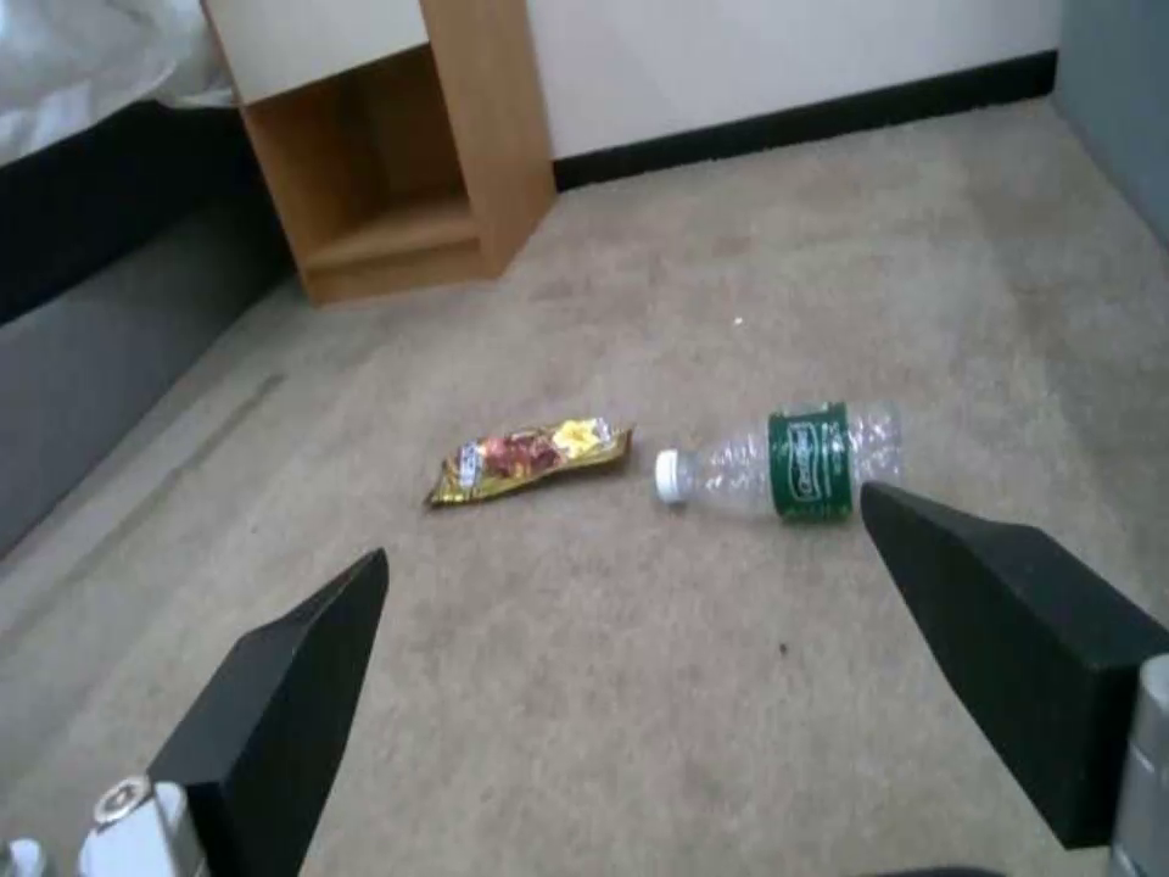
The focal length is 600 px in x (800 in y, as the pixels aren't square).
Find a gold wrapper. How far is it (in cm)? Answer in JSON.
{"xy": [488, 467], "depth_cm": 57.7}
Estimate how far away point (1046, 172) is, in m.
0.727
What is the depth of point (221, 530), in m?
0.643
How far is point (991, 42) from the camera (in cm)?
89.1
